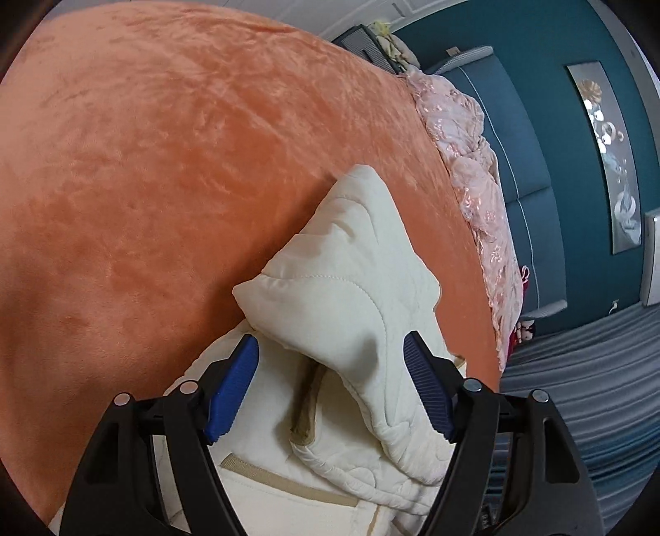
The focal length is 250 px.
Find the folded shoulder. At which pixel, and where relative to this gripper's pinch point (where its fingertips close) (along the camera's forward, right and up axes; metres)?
[351, 297], offset (0.006, 0.012, 0.019)

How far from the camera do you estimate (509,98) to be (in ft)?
3.163

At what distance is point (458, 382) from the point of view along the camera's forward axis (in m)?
0.077

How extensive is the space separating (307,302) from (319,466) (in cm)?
11.7

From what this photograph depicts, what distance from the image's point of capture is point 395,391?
149mm

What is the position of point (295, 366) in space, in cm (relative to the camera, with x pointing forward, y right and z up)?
(14.6, -2.0, -6.0)

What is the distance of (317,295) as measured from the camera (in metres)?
0.126

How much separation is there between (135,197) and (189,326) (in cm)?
8.2

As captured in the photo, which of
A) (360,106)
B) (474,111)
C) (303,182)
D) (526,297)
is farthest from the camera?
(526,297)

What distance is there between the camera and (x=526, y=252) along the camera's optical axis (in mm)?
1335

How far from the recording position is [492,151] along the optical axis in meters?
1.010

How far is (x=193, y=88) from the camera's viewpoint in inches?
5.77

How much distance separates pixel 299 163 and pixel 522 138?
159.2 cm

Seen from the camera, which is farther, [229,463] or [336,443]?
[336,443]

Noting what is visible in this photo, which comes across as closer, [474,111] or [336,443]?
[336,443]

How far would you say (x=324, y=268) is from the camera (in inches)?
5.36

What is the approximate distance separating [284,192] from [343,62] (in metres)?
0.421

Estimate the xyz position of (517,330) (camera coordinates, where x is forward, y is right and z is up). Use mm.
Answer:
(1722, 1636, -548)
